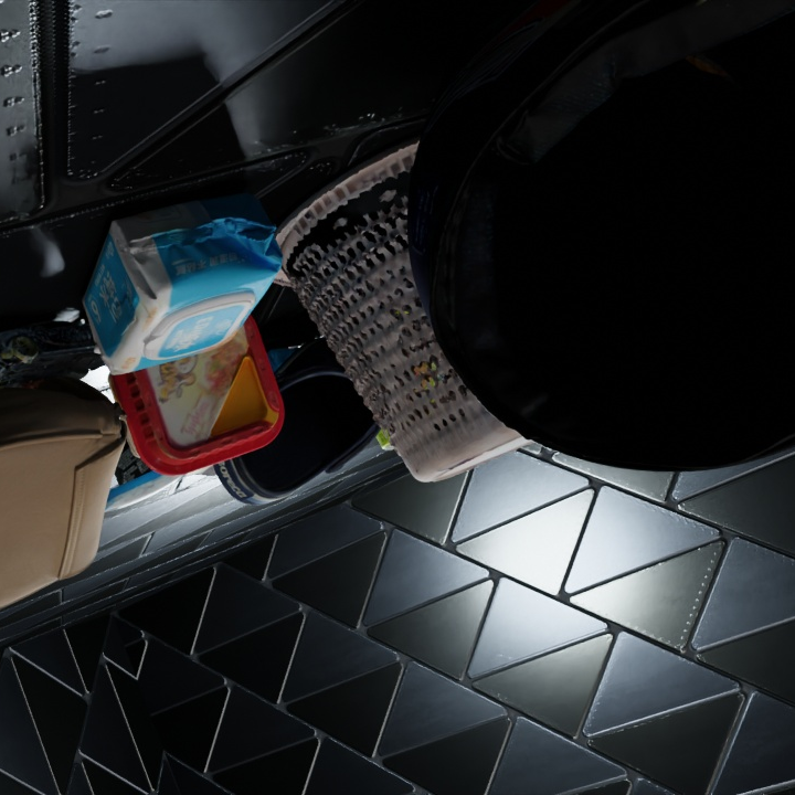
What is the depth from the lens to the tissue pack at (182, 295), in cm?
60.9
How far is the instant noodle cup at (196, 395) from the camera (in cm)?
77.5
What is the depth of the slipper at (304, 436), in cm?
89.7
